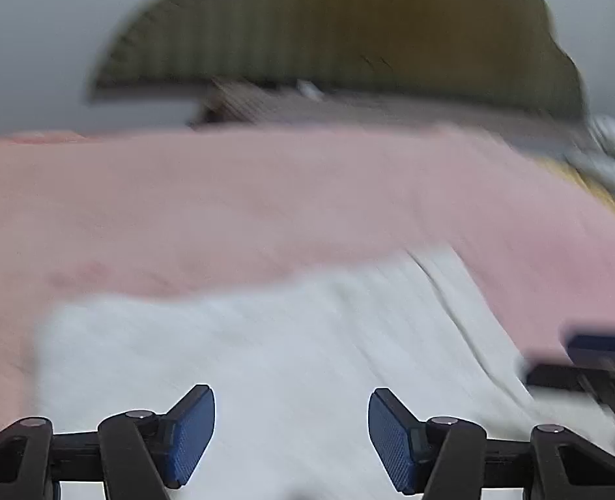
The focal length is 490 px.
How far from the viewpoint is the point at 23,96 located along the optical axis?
1.27 meters

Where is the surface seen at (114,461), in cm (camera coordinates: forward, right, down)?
(7.9, -3.6, 3.9)

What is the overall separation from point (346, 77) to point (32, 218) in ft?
4.47

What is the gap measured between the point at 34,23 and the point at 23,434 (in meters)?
1.53

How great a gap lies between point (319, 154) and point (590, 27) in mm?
2067

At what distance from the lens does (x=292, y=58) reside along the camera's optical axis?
1492 millimetres

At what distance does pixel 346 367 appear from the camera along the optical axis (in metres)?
0.27

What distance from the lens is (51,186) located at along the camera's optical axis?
1.527ft

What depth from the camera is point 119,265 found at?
35.3cm

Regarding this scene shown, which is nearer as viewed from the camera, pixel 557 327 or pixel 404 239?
pixel 557 327

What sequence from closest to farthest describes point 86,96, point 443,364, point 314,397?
point 314,397 < point 443,364 < point 86,96

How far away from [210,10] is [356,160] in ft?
3.22

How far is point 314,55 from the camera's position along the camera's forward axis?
1510 millimetres

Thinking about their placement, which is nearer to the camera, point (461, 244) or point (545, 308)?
point (545, 308)

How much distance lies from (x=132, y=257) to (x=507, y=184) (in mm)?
554

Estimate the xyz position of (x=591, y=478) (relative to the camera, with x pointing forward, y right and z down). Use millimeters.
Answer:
(72, 53, 41)

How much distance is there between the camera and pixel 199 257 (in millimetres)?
383

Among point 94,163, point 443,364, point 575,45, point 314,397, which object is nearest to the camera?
point 314,397

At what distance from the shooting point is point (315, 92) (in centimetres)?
145.4

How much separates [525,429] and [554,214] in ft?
1.49

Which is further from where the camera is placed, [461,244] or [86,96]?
[86,96]

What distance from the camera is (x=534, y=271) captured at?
445 mm

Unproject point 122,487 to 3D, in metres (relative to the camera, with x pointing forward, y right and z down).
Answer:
(0.071, -0.031, 0.040)
